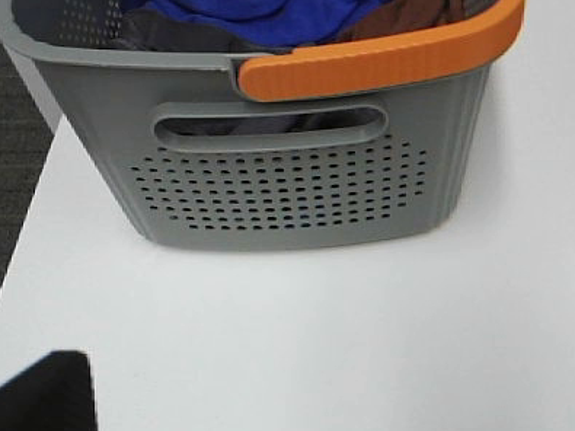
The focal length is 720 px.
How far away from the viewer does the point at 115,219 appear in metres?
0.521

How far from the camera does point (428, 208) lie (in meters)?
0.456

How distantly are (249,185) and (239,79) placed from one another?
3.90 inches

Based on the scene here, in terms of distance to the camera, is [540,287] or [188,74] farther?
[540,287]

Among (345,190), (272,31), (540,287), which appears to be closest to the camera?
(345,190)

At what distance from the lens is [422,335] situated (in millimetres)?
446

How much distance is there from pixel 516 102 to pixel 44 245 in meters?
0.363

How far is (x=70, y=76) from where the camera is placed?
0.349m

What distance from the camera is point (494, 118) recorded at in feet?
1.770

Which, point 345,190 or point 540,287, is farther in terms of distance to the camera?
point 540,287

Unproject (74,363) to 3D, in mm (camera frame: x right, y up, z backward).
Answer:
(-32, -23, -114)

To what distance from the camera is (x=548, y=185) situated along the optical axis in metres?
0.500

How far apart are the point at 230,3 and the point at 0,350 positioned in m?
0.298

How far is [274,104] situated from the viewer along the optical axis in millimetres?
348

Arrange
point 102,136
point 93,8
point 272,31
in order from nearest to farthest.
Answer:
1. point 102,136
2. point 93,8
3. point 272,31

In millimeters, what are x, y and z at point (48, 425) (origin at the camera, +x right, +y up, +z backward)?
(-33, -30, -105)

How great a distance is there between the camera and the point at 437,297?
0.460m

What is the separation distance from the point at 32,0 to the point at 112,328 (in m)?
0.203

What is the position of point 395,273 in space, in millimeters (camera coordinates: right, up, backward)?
(72, -38, -473)

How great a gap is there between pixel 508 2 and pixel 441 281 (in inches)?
7.83

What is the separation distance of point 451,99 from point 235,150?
115mm

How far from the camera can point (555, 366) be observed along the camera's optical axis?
0.426 meters
